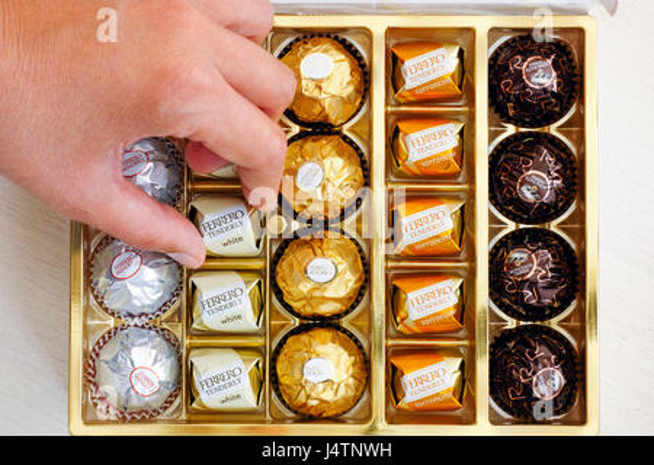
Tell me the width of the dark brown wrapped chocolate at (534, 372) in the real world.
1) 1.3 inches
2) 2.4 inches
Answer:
1
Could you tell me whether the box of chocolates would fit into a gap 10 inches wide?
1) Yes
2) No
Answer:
1
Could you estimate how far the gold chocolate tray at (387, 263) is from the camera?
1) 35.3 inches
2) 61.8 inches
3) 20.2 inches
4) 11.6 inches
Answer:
4
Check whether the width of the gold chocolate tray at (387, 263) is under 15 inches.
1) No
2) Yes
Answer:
2
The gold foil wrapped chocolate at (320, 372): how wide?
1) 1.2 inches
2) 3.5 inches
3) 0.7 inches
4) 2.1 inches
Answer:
1
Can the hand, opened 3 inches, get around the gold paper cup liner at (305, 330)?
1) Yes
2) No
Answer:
1
